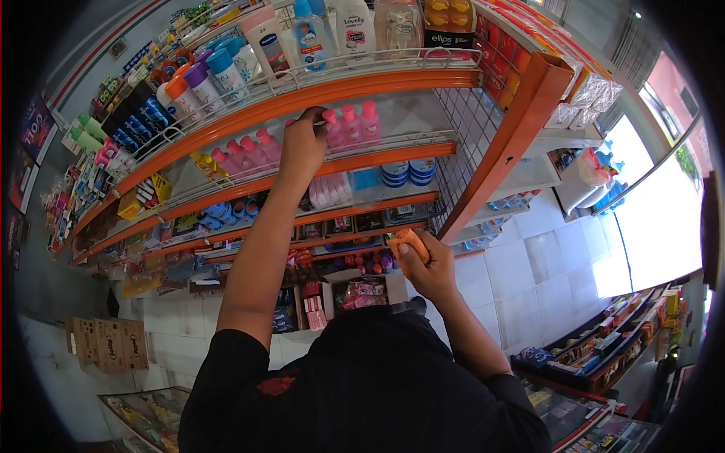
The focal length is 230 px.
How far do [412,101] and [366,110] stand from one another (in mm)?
205

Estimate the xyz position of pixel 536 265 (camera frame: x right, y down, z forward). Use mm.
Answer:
(1364, 280, 1440)

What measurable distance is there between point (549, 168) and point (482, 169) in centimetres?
40.5

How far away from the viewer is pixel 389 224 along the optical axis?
2.993 ft

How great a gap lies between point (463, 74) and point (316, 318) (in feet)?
4.241

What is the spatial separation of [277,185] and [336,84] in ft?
0.605

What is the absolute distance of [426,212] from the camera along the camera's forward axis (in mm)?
924

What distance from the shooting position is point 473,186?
1.690 ft

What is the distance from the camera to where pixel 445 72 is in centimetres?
29.4

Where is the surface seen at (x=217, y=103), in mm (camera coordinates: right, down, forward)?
(-244, -213, 291)

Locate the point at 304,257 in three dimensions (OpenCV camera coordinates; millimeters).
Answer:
(-306, 142, 1188)

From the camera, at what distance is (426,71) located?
29.3cm

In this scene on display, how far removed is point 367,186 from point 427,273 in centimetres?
43.4

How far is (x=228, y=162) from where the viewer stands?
17.18 inches

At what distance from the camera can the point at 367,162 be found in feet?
1.631

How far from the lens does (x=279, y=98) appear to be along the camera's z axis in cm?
30.6

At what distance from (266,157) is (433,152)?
1.211 ft

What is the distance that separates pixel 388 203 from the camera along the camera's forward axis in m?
0.705
